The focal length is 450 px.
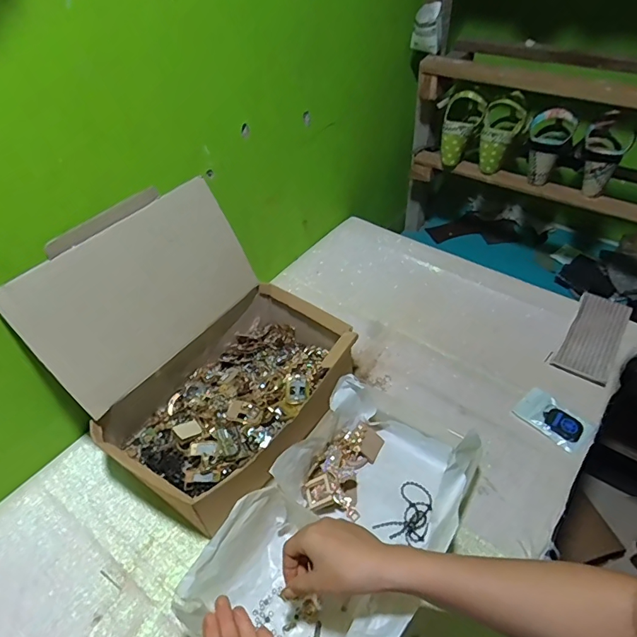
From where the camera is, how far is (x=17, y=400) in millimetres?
573

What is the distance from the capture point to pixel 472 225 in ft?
3.863

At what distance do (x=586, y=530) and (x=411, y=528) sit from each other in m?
0.847

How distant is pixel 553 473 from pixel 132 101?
0.713 meters

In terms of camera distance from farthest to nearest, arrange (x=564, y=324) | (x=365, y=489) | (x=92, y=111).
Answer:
(x=564, y=324) > (x=365, y=489) > (x=92, y=111)

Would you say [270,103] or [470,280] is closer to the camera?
[270,103]

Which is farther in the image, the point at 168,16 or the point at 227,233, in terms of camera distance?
the point at 227,233

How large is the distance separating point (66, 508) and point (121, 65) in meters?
0.554

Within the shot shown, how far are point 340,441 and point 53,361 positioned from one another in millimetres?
376

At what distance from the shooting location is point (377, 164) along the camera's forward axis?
1.057 metres

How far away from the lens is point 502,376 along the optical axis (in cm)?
71.7

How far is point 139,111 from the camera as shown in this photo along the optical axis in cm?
55.4

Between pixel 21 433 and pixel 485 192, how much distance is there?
113.7 cm

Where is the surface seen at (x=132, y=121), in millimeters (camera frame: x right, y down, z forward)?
(-227, -240, 550)

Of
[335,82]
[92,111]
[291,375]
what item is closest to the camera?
[92,111]

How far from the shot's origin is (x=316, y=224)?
37.07 inches

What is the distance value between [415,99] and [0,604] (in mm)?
1091

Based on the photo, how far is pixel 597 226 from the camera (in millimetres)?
1103

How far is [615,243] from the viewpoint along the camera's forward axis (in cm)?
106.9

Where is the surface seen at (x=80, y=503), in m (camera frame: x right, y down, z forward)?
(-0.316, 0.246, 0.600)

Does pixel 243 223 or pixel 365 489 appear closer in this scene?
pixel 365 489

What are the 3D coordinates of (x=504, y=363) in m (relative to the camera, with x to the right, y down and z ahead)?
(0.301, 0.073, 0.729)

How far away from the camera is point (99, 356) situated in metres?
0.569
